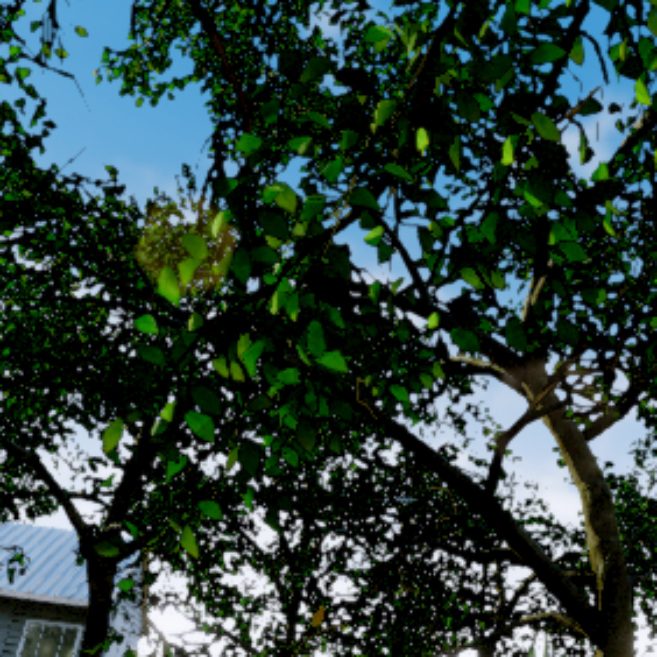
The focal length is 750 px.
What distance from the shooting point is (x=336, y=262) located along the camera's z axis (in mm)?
2164

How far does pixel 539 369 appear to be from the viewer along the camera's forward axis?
7673mm

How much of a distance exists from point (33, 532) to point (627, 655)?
3065cm

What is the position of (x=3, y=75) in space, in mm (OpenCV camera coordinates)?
(-2169, -1697, 5020)

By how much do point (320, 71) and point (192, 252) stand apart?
2.18 feet

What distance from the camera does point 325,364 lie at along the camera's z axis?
2494mm

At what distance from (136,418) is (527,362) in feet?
17.7

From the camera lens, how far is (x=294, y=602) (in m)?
22.4

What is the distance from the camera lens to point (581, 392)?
5.76m

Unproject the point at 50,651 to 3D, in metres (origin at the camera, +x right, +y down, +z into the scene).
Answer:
(-9.76, 11.34, 26.57)

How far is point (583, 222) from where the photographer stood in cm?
252

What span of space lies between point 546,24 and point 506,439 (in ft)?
14.3

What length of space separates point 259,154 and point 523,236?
114 centimetres

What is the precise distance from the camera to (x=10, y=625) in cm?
2678

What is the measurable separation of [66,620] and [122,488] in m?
13.7

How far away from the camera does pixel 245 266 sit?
7.32 feet

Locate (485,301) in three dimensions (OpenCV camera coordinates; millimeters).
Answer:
(2235, -387, 10485)

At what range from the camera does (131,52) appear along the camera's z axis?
8460 mm
